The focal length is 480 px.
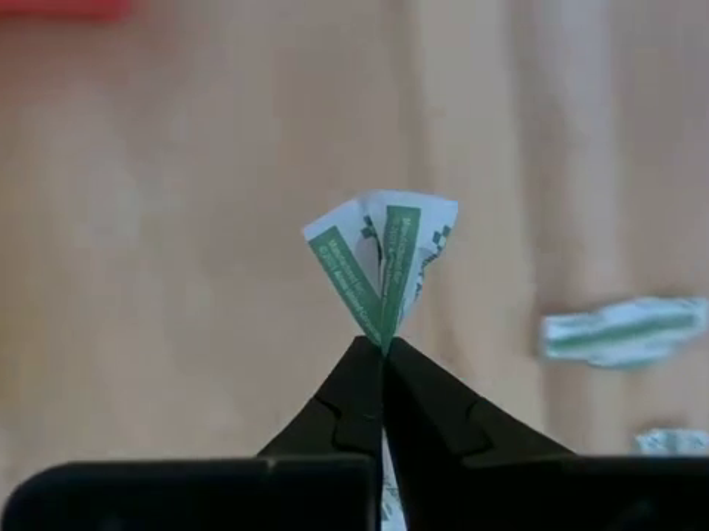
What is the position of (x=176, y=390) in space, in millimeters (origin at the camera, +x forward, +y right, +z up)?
(194, -74, -52)

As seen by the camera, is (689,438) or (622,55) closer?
(622,55)

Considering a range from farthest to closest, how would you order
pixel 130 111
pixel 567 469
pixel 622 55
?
pixel 622 55 → pixel 130 111 → pixel 567 469

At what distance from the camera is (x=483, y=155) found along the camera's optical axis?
7.93 inches

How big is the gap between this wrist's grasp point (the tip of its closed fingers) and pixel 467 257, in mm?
110

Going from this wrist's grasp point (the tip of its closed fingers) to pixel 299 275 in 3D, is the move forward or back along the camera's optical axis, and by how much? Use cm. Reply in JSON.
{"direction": "forward", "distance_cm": 8.5}

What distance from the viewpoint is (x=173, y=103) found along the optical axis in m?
0.173

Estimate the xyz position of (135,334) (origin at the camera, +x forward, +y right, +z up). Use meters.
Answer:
(0.187, -0.088, -0.028)

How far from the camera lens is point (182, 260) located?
0.185 m

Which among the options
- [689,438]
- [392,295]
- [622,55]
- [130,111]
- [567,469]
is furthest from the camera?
[689,438]

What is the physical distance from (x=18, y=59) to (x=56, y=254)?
0.228ft

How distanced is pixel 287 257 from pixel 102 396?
0.309 feet

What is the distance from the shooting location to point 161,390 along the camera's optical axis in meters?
0.193

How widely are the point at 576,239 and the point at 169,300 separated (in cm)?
17.7

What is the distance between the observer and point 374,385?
7.9 centimetres

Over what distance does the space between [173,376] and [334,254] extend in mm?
120

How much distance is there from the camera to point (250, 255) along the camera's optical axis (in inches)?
7.47

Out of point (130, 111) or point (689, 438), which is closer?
point (130, 111)

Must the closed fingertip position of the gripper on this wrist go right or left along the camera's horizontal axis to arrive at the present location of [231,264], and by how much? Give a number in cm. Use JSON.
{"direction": "left", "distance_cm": 5.4}

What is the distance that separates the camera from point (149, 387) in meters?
0.192

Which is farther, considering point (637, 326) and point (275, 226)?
point (637, 326)

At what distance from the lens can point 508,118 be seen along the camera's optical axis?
7.90 inches

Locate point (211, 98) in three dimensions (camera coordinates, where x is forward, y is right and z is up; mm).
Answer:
(176, -53, 62)

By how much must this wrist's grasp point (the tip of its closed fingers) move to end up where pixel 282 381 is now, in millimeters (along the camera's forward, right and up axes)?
(93, -36, -29)

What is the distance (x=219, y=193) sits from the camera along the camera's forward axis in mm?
183

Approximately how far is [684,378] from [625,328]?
4.9cm

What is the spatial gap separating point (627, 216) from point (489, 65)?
0.307ft
